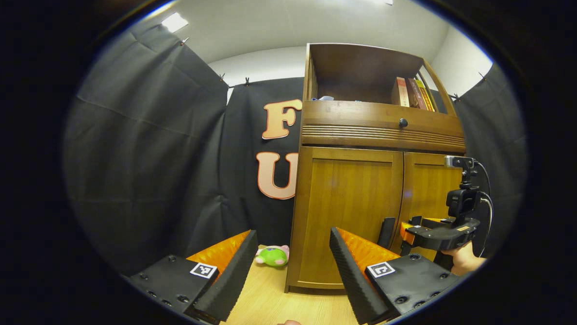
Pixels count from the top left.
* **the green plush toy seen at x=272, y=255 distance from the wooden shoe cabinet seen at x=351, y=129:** 68 centimetres
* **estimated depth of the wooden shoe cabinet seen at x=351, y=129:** 39 centimetres
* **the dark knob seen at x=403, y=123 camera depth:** 33 centimetres
